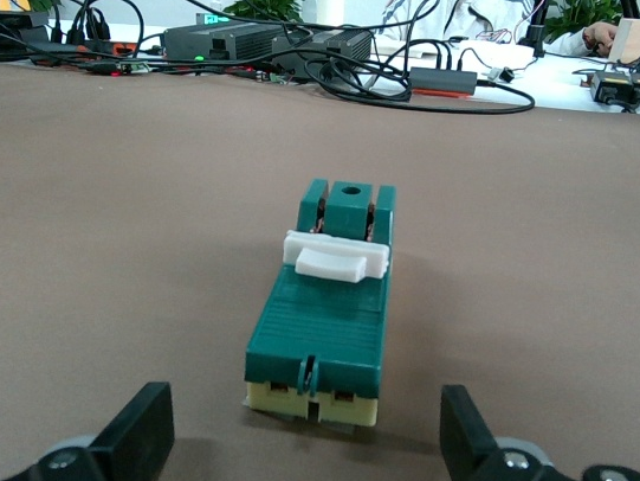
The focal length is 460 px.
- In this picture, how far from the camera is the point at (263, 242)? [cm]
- 25.9 centimeters
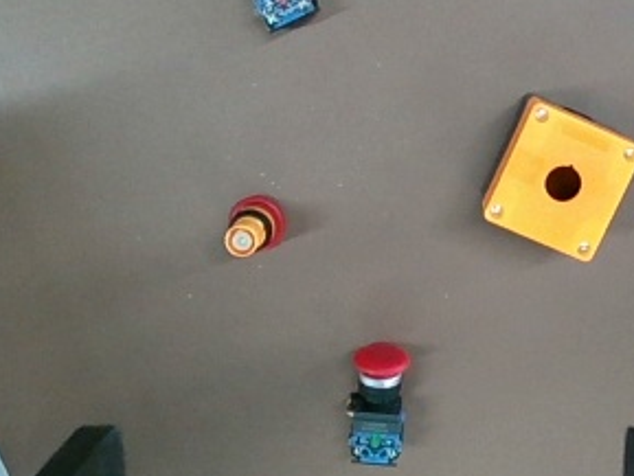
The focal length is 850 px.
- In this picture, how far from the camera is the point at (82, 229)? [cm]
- 61.3 centimeters
